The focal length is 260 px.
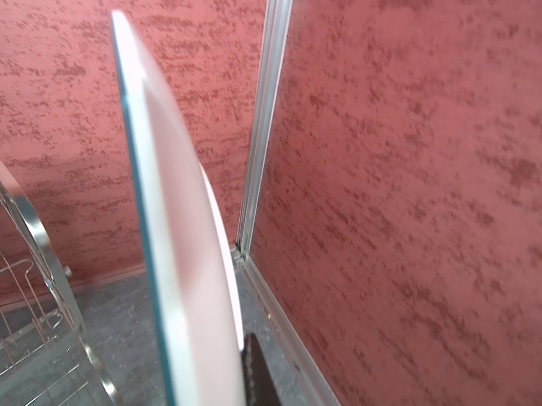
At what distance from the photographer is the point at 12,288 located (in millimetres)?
503

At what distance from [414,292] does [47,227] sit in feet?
2.149

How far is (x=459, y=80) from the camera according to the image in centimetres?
30.9

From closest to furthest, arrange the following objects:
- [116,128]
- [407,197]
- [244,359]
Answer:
[244,359], [407,197], [116,128]

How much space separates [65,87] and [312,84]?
0.413m

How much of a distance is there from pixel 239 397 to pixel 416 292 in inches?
15.30

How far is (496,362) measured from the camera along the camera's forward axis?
0.329 meters

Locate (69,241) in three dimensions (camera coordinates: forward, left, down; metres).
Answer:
(0.514, 0.446, 0.080)

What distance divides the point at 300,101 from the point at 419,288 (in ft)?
1.120

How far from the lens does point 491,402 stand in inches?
13.46

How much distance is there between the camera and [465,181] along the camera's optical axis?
0.321 m

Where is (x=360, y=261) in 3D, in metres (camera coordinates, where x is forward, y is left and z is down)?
(0.462, -0.141, 0.089)

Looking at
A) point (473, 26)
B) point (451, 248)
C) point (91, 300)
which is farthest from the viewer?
point (91, 300)

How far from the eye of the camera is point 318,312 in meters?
0.583

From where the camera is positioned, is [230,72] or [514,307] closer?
[514,307]

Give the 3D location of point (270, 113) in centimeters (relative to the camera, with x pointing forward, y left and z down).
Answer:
(59.4, 0.6, -18.7)

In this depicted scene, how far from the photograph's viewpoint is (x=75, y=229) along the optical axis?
0.508 metres

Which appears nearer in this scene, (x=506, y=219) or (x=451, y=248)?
(x=506, y=219)

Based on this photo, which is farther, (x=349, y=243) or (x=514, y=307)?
(x=349, y=243)

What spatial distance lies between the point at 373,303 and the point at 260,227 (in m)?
0.356

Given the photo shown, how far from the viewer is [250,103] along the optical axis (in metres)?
0.585

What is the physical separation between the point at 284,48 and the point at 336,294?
1.479 feet

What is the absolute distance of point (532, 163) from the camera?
277 mm
